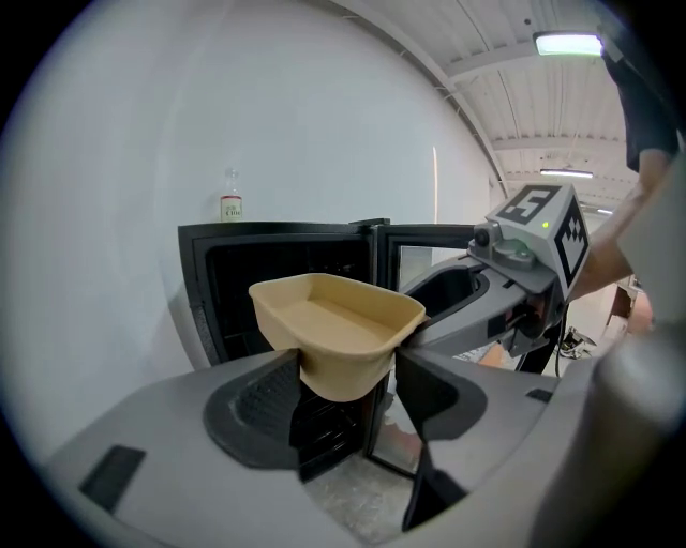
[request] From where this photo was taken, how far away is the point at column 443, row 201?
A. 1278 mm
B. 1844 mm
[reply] A. 1278 mm
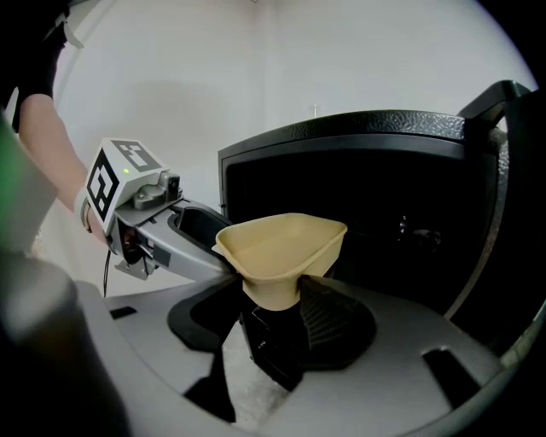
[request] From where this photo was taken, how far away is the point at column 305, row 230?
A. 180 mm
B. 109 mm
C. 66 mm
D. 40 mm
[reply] A. 180 mm
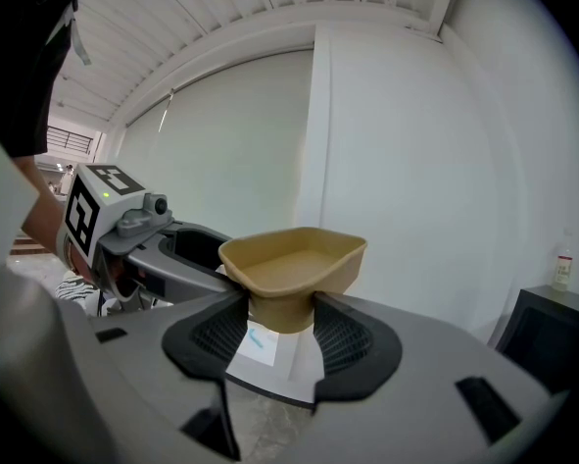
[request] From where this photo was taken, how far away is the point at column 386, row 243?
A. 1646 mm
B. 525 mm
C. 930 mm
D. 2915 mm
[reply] B. 525 mm
